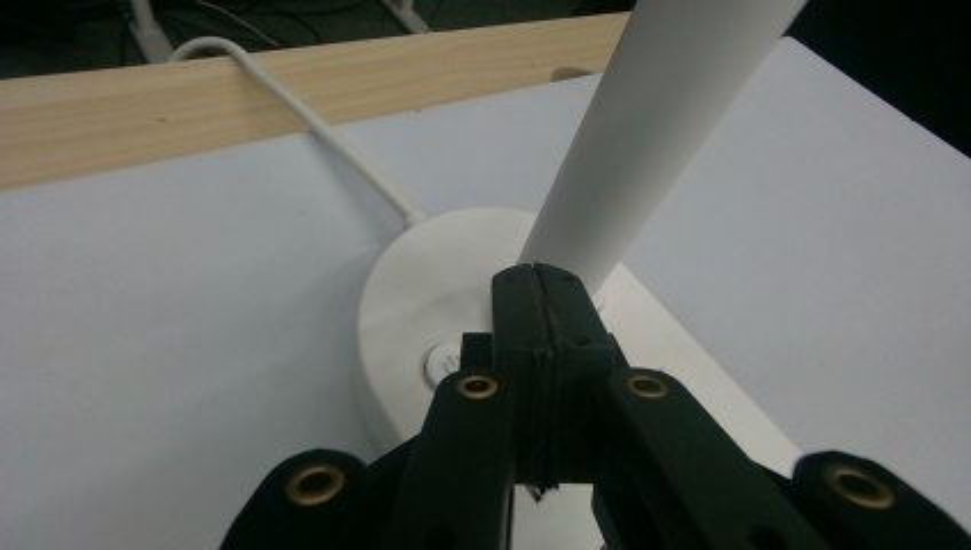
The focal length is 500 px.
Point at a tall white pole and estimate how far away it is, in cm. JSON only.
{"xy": [697, 44], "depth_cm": 7.2}
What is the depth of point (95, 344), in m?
0.147
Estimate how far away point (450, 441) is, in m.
0.061
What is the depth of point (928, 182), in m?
0.342
